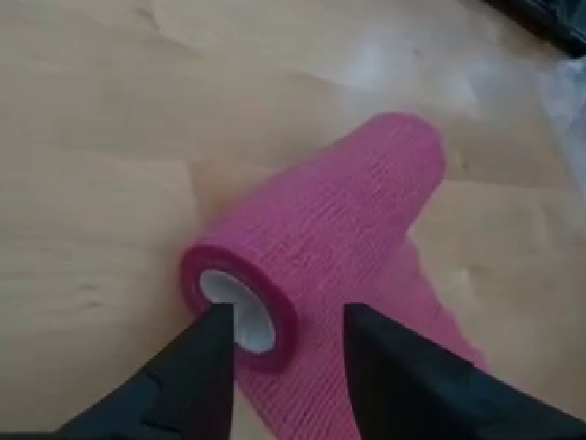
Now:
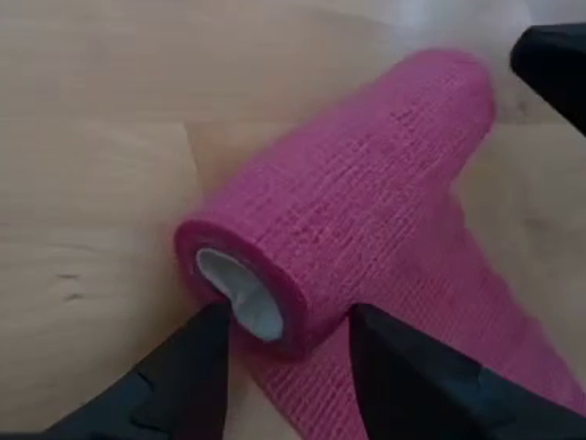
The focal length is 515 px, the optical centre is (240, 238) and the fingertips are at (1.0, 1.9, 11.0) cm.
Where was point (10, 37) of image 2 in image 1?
[40, 76]
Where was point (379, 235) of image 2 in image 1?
[353, 265]
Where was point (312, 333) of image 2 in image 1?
[299, 345]
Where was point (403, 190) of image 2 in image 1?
[372, 229]
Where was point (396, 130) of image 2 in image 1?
[367, 179]
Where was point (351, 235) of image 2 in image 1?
[332, 263]
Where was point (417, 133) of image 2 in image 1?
[383, 183]
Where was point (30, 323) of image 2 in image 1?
[55, 325]
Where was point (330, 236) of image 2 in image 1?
[316, 263]
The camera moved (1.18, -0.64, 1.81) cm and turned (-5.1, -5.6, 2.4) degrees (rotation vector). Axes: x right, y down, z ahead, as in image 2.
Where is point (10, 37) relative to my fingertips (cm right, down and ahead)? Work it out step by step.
Match in image 1: (40, 76)
Lens distortion: small
Corrected for the turn = (40, 76) rotated by (5.1, 5.6, -2.4) degrees = (83, 38)
Disparity in x = 83 − 10 = 73 px
Pixels from centre = 83 − 240 = -157 px
Depth = (focal length × move right − pixels from centre × move ahead) / disparity = (515 × 1.18 − (-157) × 1.81) / 73 = (607.7 − (-284.17)) / 73 = 891.87 / 73 = 12.2 cm
Right of the camera = (x − centre x) × depth / focal length = (10 − 240) × 12.2 / 515 = -5.4 cm
Down from the camera = (y − centre y) × depth / focal length = (37 − 238) × 12.2 / 515 = -4.8 cm
Offset = (right, down, depth) − fingertips = (-5.4, -4.8, 12.2) − (1.0, 1.9, 11.0) = (-6.4, -6.7, 1.2) cm
Between the fingers? no
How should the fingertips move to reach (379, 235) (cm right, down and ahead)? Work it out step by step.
Match in image 1: (353, 265)
Lens distortion: small
Corrected for the turn = (353, 265) rotated by (5.1, 5.6, -2.4) degrees = (407, 213)
Disparity in x = 407 − 379 = 28 px
Pixels from centre = 407 − 240 = 167 px
Depth = (focal length × move right − pixels from centre × move ahead) / disparity = (515 × 1.18 − 167 × 1.81) / 28 = (607.7 − 302.27) / 28 = 305.43 / 28 = 10.9 cm
Right of the camera = (x − centre x) × depth / focal length = (379 − 240) × 10.9 / 515 = 2.9 cm
Down from the camera = (y − centre y) × depth / focal length = (235 − 238) × 10.9 / 515 = -0.1 cm
Offset = (right, down, depth) − fingertips = (2.9, -0.1, 10.9) − (1.0, 1.9, 11.0) = (1.9, -2.0, -0.1) cm
Between the fingers? no
